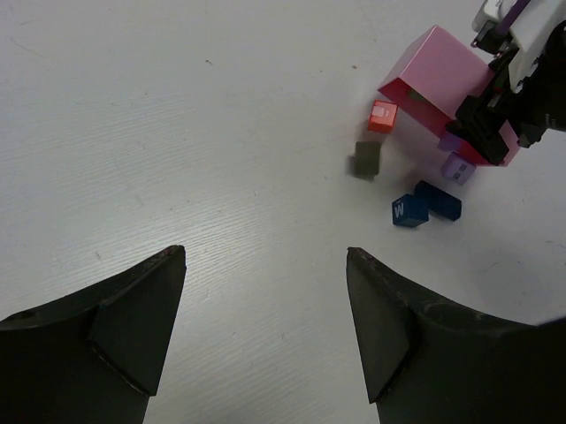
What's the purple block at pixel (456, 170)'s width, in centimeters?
3.7 centimeters
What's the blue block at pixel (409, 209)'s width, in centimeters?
4.0 centimeters
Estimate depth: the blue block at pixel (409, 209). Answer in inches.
15.8 inches
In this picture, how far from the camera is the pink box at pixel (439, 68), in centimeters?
37.8 centimeters
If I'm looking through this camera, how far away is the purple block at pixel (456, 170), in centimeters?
45.1 centimeters
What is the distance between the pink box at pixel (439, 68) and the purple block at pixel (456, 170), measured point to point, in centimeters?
13.8 centimeters
